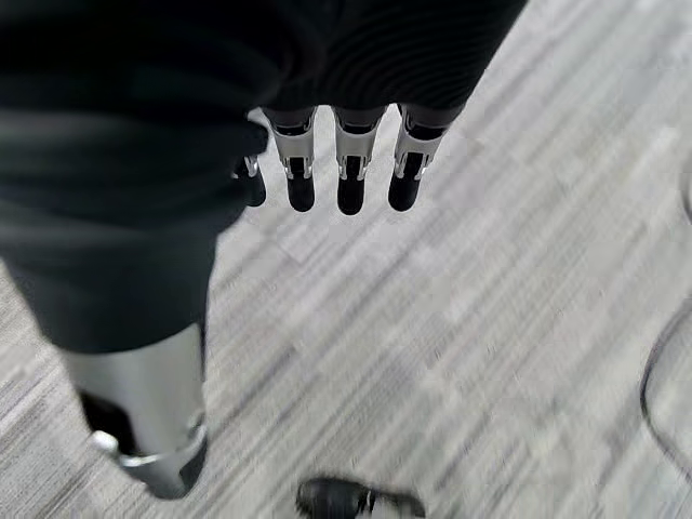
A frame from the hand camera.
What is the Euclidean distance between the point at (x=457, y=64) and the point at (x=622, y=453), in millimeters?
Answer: My estimate is 668 millimeters.
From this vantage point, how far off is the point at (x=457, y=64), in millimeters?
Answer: About 84 millimeters from the camera.
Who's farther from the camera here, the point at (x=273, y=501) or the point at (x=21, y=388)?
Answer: The point at (x=21, y=388) lies farther out.
